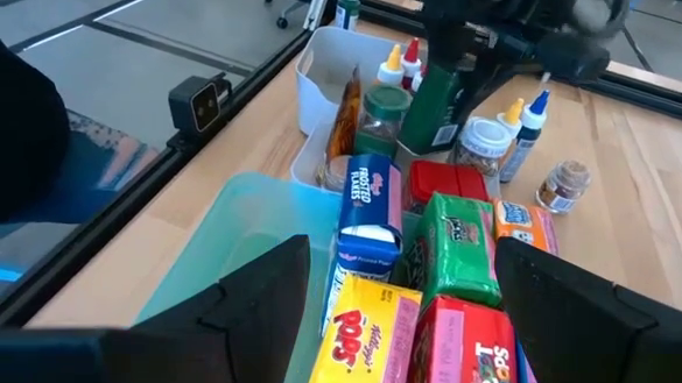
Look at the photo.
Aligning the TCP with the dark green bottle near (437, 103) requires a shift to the right.
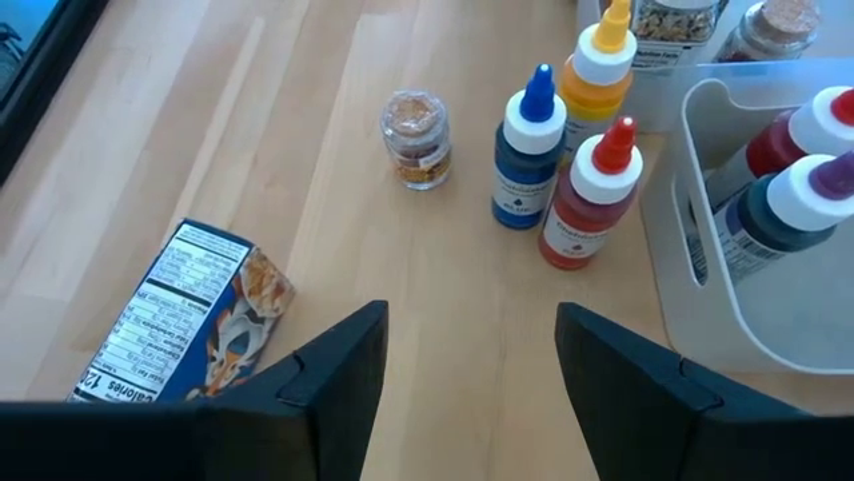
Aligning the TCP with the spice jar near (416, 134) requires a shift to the left.
